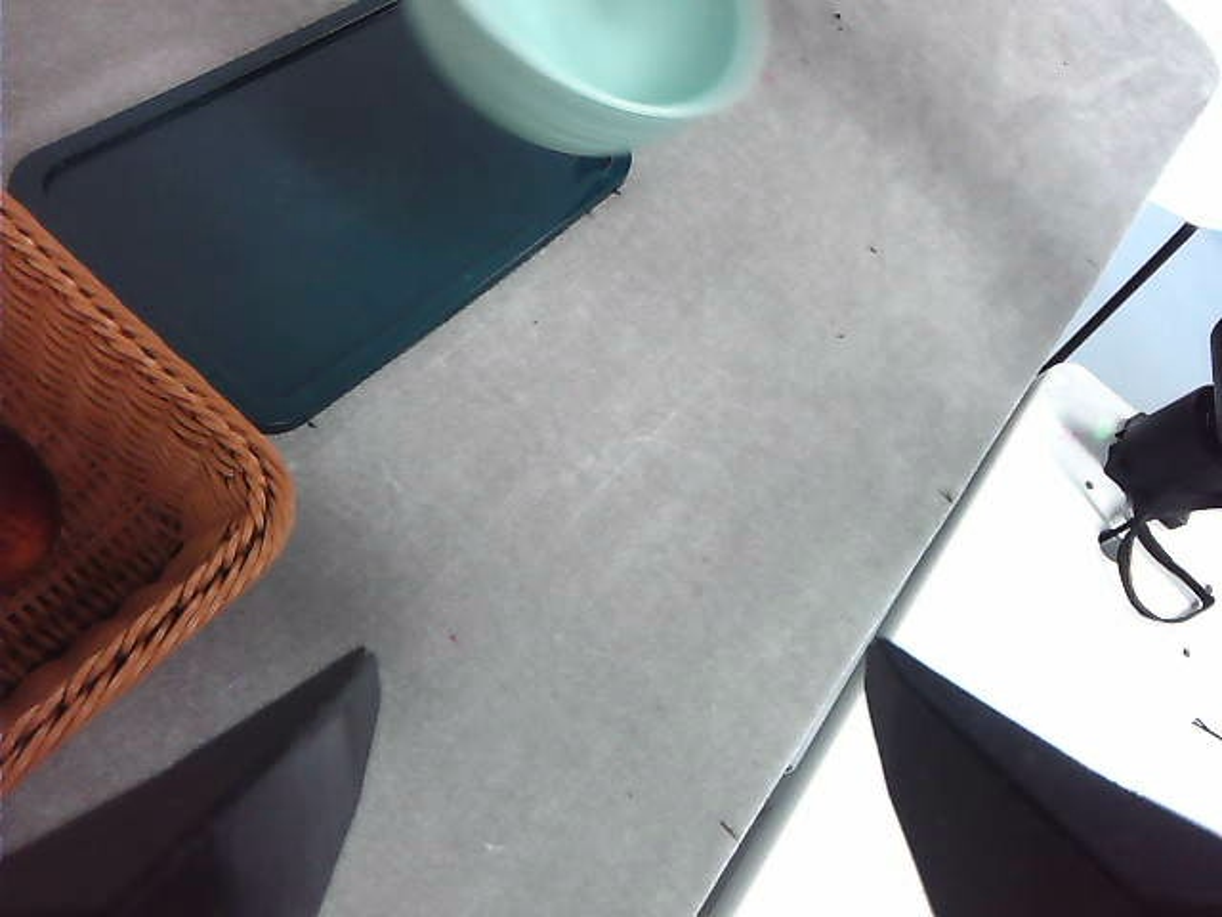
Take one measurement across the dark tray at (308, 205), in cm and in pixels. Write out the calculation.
Physical span ≈ 16.5 cm
Edge pixels: (234, 62), (435, 327)
Span in the image = √((435 − 234)² + (327 − 62)²) = 333 px
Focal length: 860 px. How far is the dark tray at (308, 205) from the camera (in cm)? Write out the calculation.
Depth = focal length × physical span ÷ span in the image = 860 × 16.5 ÷ 333 = 42.6 cm
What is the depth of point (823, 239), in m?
0.521
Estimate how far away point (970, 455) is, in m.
0.492
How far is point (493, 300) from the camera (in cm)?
42.6
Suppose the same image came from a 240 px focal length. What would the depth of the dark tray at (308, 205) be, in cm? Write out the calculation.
Depth = focal length × physical span ÷ span in the image = 240 × 16.5 ÷ 333 = 11.9 cm
